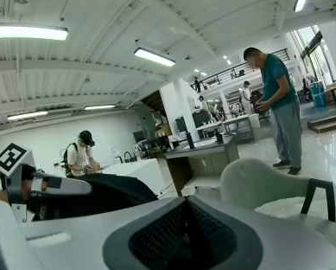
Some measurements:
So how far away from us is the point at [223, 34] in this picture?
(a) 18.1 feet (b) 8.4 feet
b
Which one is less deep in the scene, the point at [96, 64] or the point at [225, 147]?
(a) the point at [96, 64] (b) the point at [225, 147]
b
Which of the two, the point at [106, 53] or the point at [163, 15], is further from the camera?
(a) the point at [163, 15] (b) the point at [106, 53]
b
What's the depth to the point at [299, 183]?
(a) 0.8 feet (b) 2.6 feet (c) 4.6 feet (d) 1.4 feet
d
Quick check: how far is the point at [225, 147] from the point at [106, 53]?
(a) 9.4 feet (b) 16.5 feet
a
